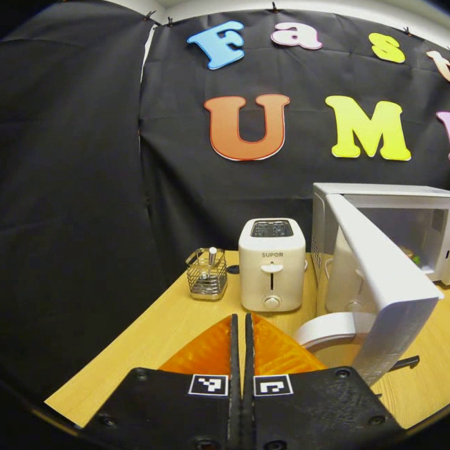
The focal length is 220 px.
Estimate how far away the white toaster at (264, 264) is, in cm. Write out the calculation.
True size ~ 11.6 cm
Opposite edges: (239, 264), (305, 264)
Size in the image = 305 - 239 = 66 px
Distance = focal length * true size / size in the image = 220 * 11.6 / 66 = 38.7 cm
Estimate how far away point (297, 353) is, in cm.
9.0
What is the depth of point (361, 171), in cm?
75.2
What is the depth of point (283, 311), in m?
0.403
